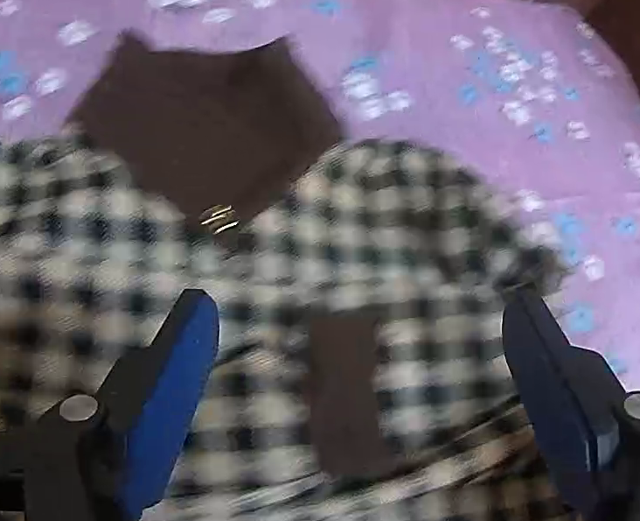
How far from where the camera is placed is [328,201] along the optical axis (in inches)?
13.60

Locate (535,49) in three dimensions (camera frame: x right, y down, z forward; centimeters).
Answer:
(23.8, -22.6, 52.3)

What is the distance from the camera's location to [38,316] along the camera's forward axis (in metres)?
0.239

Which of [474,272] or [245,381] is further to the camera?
[474,272]

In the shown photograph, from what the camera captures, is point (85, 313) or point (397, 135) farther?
point (397, 135)

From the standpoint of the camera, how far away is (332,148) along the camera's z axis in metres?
0.346

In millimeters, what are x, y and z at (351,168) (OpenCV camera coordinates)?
(20, -61, 351)

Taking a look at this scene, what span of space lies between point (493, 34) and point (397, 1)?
4.56 inches

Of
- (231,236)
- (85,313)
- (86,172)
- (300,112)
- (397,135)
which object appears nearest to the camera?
(85,313)

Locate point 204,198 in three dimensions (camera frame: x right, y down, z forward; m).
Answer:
(-0.068, -0.035, 0.308)

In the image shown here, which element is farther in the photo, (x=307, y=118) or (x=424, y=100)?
(x=424, y=100)

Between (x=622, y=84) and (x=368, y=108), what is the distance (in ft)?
1.253

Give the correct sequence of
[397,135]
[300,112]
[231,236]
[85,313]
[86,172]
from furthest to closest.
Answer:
[397,135]
[300,112]
[231,236]
[86,172]
[85,313]

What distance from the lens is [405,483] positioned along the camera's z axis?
0.273m

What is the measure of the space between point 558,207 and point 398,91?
0.164m

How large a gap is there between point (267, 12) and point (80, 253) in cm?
28.3

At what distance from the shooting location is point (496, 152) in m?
0.417

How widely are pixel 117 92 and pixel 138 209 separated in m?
0.082

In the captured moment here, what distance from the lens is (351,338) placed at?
30.8 cm

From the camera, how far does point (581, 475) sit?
7.0cm

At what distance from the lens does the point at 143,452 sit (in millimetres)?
81

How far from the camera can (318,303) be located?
31.2cm
